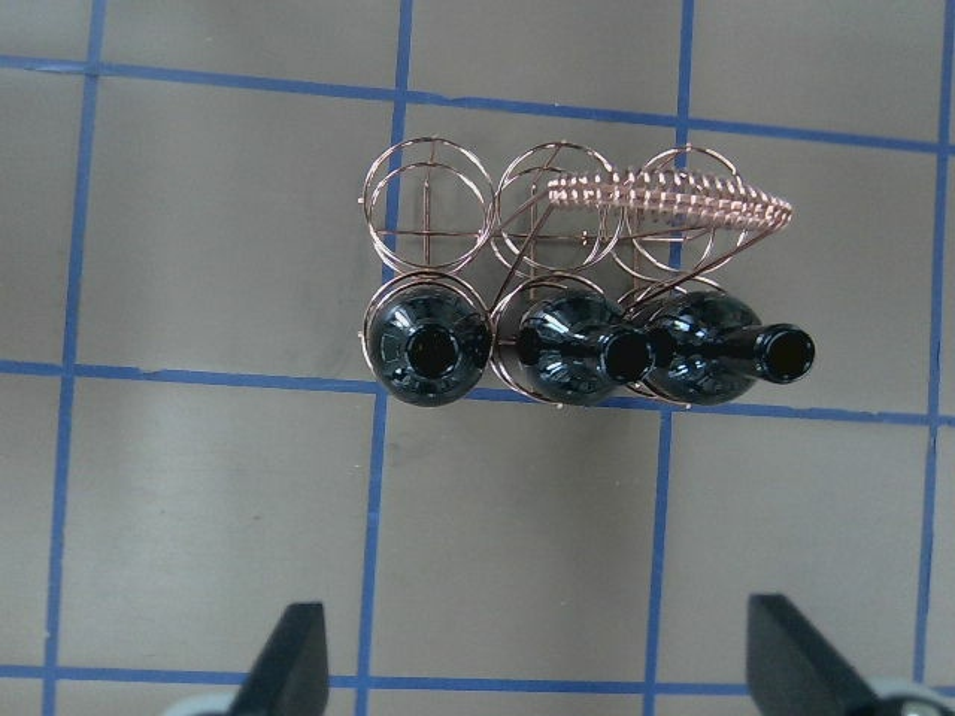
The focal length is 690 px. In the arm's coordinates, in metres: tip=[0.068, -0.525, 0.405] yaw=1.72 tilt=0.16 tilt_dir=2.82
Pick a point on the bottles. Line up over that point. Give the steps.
Bottles: at (575, 351)
Spot straight below the gripper: (462, 454)
Error right in the image ≈ 0.055 m
Error up in the image ≈ 0.073 m
Image right, in the arm's axes = (cos(yaw), sin(yaw)) = (cos(1.72), sin(1.72)) = (-0.149, 0.989)
Image up, in the arm's axes = (-sin(yaw), cos(yaw)) = (-0.989, -0.149)
Move = error right × image right + error up × image up = 0.055 × (-0.149, 0.989) + 0.073 × (-0.989, -0.149) = (-0.080, 0.044) m
Goal = tip + move = (0.068, -0.525) + (-0.080, 0.044) = (-0.012, -0.481) m
Length of the move = √((-0.080)² + 0.044²) = 0.091 m
Lined up before moving (within 0.02 m)? 0.091 ≥ 0.02, so no
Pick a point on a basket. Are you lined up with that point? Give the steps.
Basket: at (670, 197)
Spot straight below the gripper: (462, 454)
Error right in the image ≈ 0.064 m
Error up in the image ≈ 0.121 m
Image right, in the arm's axes = (cos(yaw), sin(yaw)) = (cos(1.72), sin(1.72)) = (-0.149, 0.989)
Image up, in the arm's axes = (-sin(yaw), cos(yaw)) = (-0.989, -0.149)
Move = error right × image right + error up × image up = 0.064 × (-0.149, 0.989) + 0.121 × (-0.989, -0.149) = (-0.129, 0.045) m
Goal = tip + move = (0.068, -0.525) + (-0.129, 0.045) = (-0.061, -0.480) m
Length of the move = √((-0.129)² + 0.045²) = 0.137 m
Lined up (within 0.02 m)? 0.137 ≥ 0.02, so no
